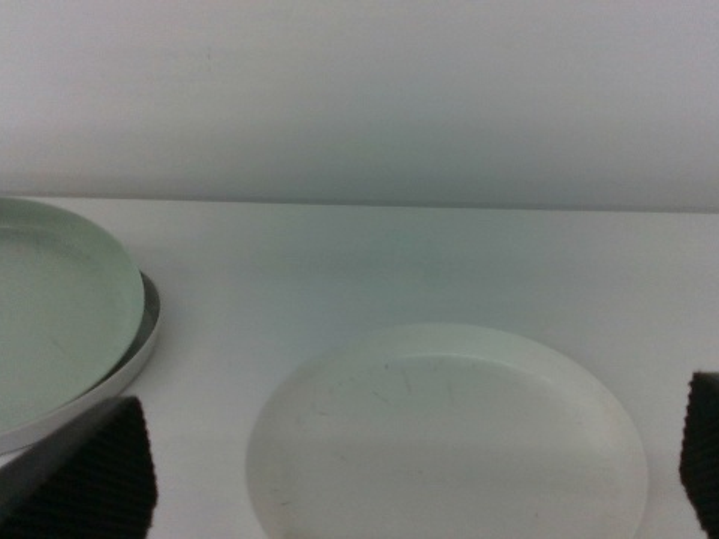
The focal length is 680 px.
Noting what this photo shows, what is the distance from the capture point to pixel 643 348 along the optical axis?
41.5 centimetres

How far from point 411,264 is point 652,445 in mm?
216

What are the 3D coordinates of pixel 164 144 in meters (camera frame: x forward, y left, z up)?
(0.653, 0.184, 0.118)

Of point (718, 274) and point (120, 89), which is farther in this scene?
point (120, 89)

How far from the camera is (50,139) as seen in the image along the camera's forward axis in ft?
2.17

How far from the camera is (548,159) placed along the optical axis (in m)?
0.62

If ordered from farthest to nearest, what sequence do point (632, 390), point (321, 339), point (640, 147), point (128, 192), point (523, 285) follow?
point (128, 192) > point (640, 147) > point (523, 285) > point (321, 339) > point (632, 390)

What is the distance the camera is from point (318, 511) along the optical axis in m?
0.31

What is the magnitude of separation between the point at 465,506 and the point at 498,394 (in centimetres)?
7.9

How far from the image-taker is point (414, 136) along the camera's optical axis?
0.63 meters

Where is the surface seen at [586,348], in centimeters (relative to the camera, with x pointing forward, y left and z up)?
(41.6, -14.1, -4.9)

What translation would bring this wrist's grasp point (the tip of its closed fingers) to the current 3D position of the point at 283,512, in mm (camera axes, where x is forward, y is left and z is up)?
(191, 47, -78)

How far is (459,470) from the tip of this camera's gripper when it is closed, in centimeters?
22.5

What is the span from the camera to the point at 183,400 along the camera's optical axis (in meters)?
0.38

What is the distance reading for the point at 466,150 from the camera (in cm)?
62.9

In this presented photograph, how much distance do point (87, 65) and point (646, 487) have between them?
0.56 metres

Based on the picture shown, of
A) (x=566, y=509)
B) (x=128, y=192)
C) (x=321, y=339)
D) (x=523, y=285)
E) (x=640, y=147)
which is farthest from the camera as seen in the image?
(x=128, y=192)

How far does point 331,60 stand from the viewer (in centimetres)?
59.6

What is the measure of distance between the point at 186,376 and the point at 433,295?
0.565 feet

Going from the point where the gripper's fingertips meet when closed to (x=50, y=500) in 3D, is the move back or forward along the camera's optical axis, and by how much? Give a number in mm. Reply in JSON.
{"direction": "back", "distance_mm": 26}

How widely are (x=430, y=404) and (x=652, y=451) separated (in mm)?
116

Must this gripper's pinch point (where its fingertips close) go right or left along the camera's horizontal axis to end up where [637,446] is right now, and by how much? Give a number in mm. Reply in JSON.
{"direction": "right", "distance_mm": 125}

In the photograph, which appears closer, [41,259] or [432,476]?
[432,476]

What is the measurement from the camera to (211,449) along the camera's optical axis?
0.35 m

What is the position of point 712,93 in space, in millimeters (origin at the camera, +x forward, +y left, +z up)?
(577, -306, 153)

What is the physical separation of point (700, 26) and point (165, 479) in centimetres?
52.7

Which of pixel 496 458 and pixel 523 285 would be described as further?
pixel 523 285
